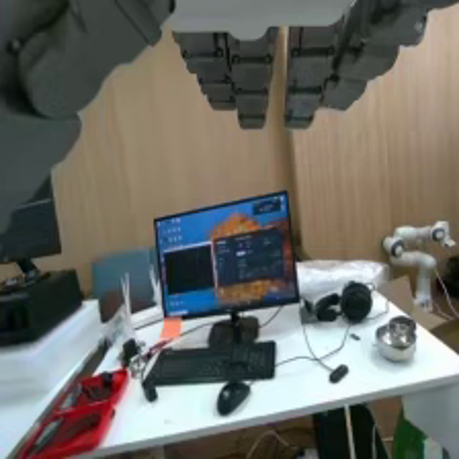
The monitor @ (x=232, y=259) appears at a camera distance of 111 centimetres.
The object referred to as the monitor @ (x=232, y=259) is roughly 53 centimetres long.
